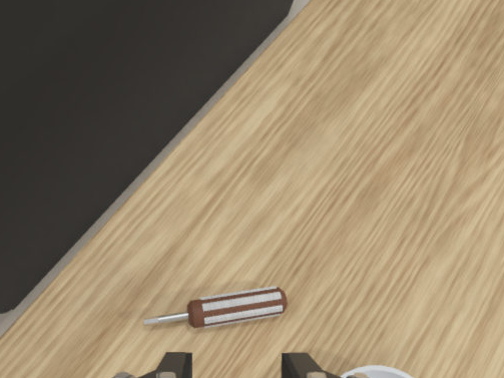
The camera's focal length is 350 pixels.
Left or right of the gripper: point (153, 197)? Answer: Left.
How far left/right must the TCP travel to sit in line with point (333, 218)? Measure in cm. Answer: 8.7 centimetres to the right.
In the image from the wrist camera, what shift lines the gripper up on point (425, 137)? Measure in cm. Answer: 18.0 centimetres to the right, 12.8 centimetres up.
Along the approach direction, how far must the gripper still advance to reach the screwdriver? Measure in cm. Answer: 8.9 centimetres.
